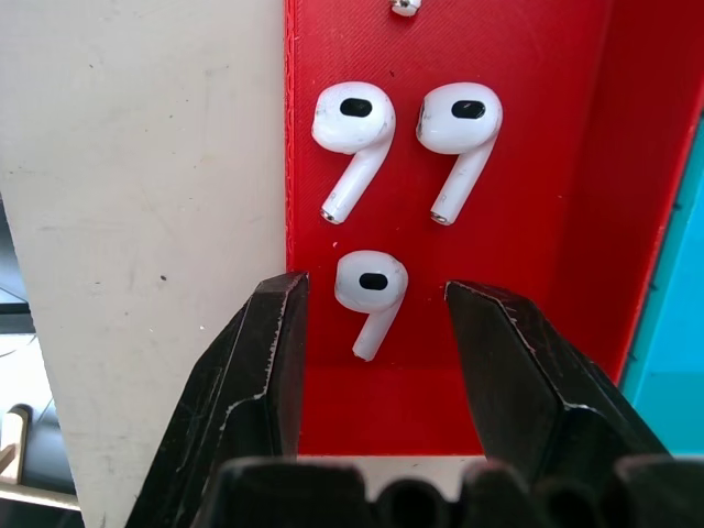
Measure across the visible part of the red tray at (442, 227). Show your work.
Physical size ≈ 7.8 cm
Edge pixels: (287, 227), (663, 227)
Size in pixels = 663 - 287 = 376 px
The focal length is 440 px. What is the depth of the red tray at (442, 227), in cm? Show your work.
Distance from the camera = focal length × physical size / size in pixels = 440 × 7.8 / 376 = 9.1 cm
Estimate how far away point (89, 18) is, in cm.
9.4
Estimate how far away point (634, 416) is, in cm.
6.3
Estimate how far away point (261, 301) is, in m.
0.089
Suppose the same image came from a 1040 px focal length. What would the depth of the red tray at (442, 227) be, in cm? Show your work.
Distance from the camera = focal length × physical size / size in pixels = 1040 × 7.8 / 376 = 21.6 cm
